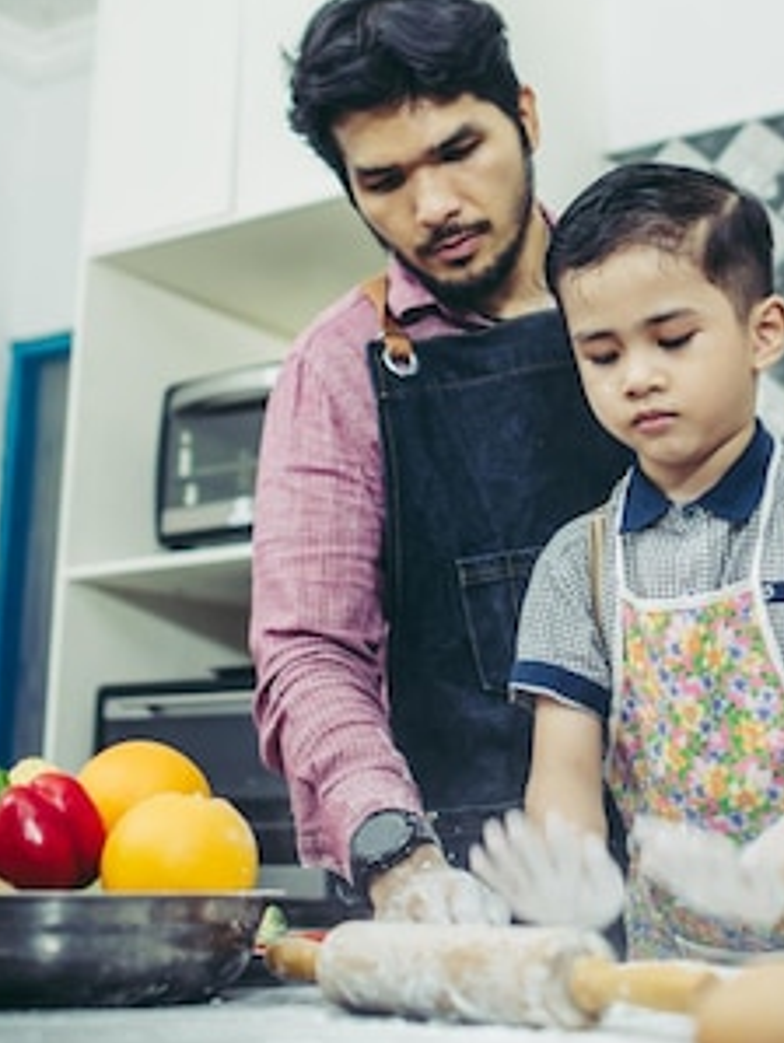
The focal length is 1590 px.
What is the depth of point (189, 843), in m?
0.969
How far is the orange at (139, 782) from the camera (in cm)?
108.4
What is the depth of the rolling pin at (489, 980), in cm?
76.4
